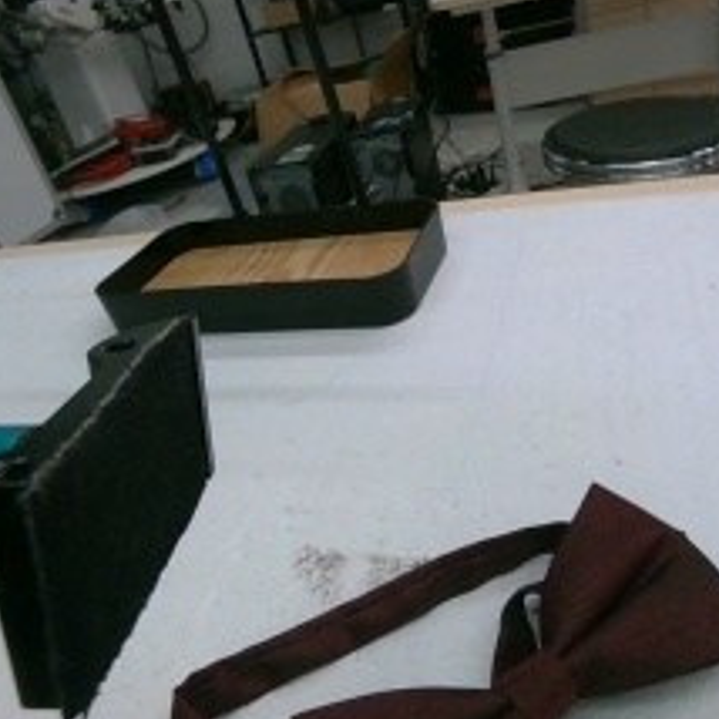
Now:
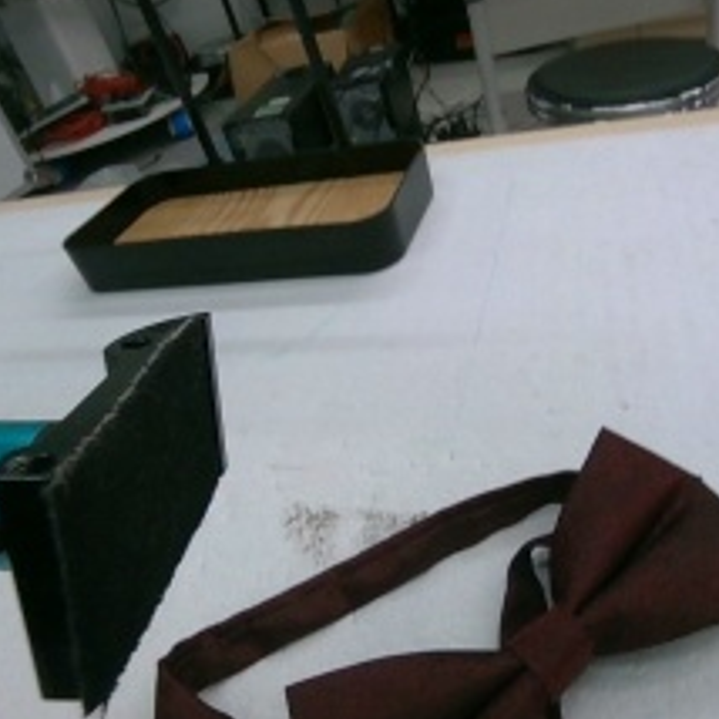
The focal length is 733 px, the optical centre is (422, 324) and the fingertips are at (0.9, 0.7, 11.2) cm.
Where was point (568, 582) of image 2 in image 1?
[555, 627]
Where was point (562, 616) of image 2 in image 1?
[548, 658]
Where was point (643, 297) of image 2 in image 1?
[641, 357]
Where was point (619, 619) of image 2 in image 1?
[602, 663]
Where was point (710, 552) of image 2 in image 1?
[689, 603]
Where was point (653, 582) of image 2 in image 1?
[634, 630]
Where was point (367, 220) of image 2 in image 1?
[383, 275]
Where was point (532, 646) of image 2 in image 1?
[520, 686]
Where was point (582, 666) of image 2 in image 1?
[566, 707]
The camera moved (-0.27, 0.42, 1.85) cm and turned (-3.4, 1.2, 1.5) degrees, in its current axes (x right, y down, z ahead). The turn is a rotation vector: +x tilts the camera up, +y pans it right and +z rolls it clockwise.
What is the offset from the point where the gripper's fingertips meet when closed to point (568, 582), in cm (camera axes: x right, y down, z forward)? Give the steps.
Match in image 1: (555, 627)
Lens distortion: small
Without the rotation = (555, 627) rotated by (3.4, -1.2, -1.5) degrees = (544, 573)
Disparity in x = 544 - 568 = -24 px
Pixels from centre = 544 - 422 = 122 px
Depth = (focal length * move right - pixels from centre * move ahead) / disparity = (733 * (-0.27) - 122 * 1.85) / (-24) = (-197.91 - 225.7) / (-24) = -423.61 / (-24) = 17.7 cm
Right of the camera = (x - centre x) * depth / focal length = (568 - 422) * 17.7 / 733 = 3.5 cm
Down from the camera = (y - centre y) * depth / focal length = (582 - 324) * 17.7 / 733 = 6.2 cm
Offset = (right, down, depth) - fingertips = (3.5, 6.2, 17.7) - (0.9, 0.7, 11.2) = (2.6, 5.5, 6.5) cm
Is that point where the fingertips would close? no
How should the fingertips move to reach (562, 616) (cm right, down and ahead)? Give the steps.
Match in image 1: (548, 658)
Lens distortion: small
Without the rotation = (548, 658) rotated by (3.4, -1.2, -1.5) degrees = (537, 603)
Disparity in x = 537 - 562 = -25 px
Pixels from centre = 537 - 422 = 115 px
Depth = (focal length * move right - pixels from centre * move ahead) / disparity = (733 * (-0.27) - 115 * 1.85) / (-25) = (-197.91 - 212.75) / (-25) = -410.66 / (-25) = 16.4 cm
Right of the camera = (x - centre x) * depth / focal length = (562 - 422) * 16.4 / 733 = 3.1 cm
Down from the camera = (y - centre y) * depth / focal length = (616 - 324) * 16.4 / 733 = 6.5 cm
Offset = (right, down, depth) - fingertips = (3.1, 6.5, 16.4) - (0.9, 0.7, 11.2) = (2.2, 5.8, 5.2) cm
Is that point where the fingertips would close? no
